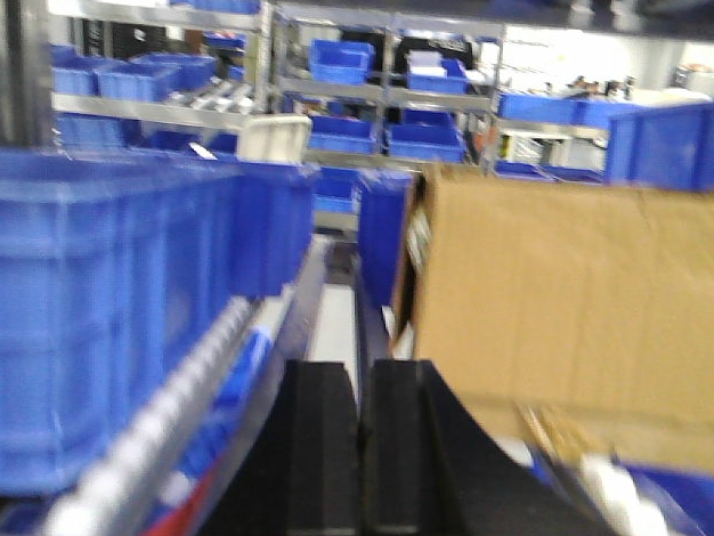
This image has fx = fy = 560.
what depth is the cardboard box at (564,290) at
around 15.2 inches

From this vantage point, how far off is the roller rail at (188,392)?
around 18.8 inches

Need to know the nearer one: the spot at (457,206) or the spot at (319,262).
the spot at (457,206)

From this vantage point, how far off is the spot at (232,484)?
around 3.1 inches

